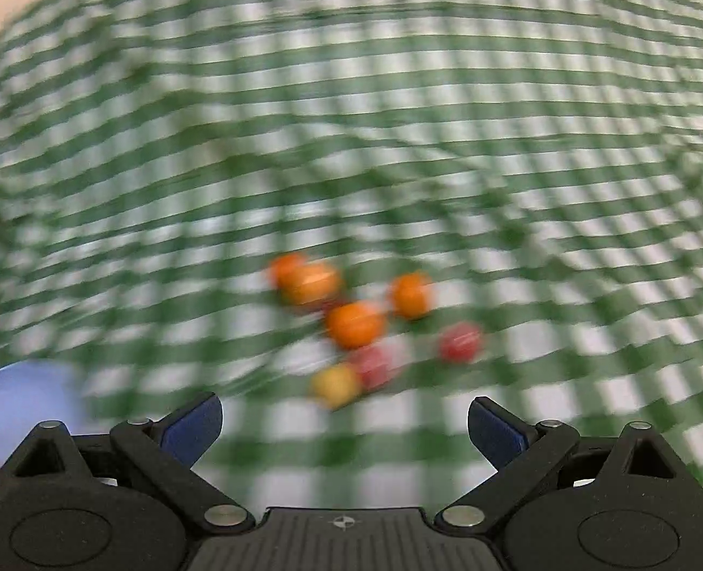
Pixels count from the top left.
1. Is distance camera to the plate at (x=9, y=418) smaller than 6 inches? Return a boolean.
false
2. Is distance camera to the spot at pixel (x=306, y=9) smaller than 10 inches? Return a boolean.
false
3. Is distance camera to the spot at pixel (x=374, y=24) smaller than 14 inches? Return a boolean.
false
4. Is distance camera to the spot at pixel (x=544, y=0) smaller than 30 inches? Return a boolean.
true
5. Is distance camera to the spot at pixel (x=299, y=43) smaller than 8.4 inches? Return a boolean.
false
